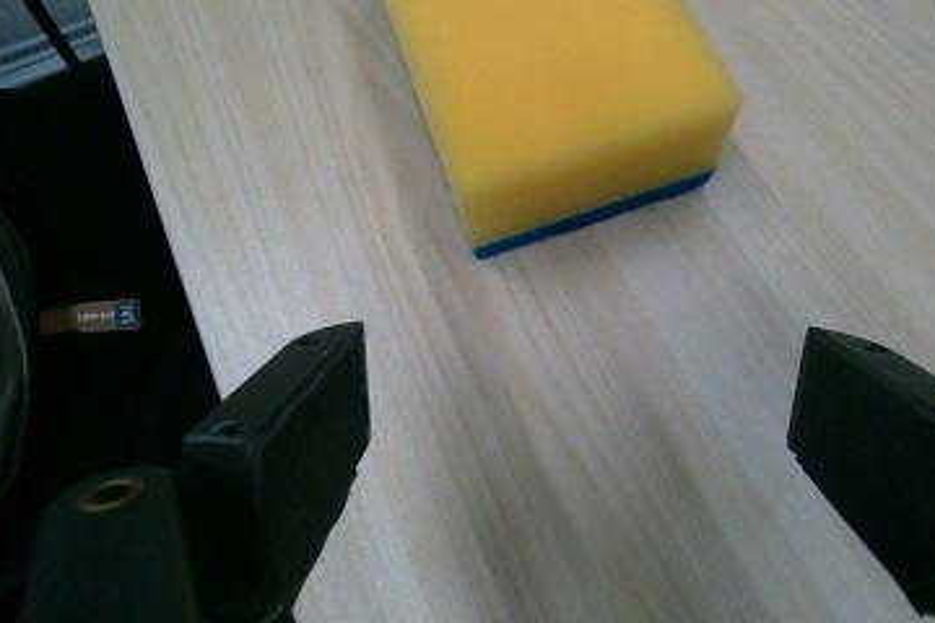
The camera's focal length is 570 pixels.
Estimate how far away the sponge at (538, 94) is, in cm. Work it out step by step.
Physical size: about 6.8 cm
Opposite edges: (433, 130), (704, 40)
Size in pixels = sqrt((704 - 433)^2 + (130 - 40)^2) = 286 px
Distance = focal length * physical size / size in pixels = 570 * 6.8 / 286 = 13.6 cm
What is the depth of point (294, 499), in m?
0.063
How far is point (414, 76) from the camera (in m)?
0.136
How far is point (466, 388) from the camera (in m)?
0.143
